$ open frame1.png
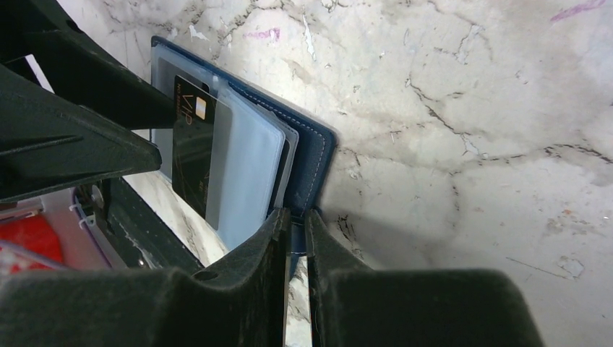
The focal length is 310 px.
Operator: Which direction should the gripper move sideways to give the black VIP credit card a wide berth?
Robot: right
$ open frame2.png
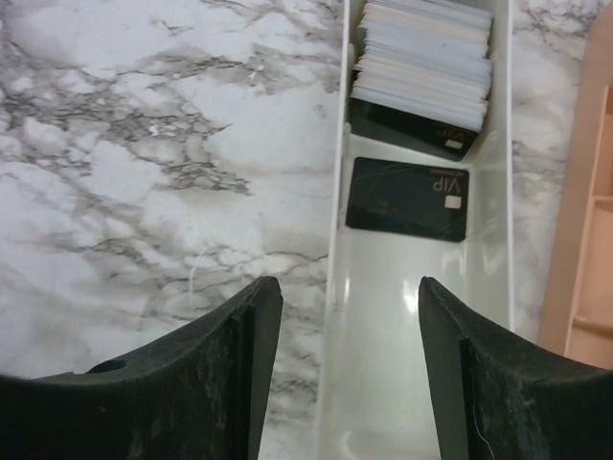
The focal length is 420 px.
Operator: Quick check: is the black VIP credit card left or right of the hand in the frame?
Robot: right
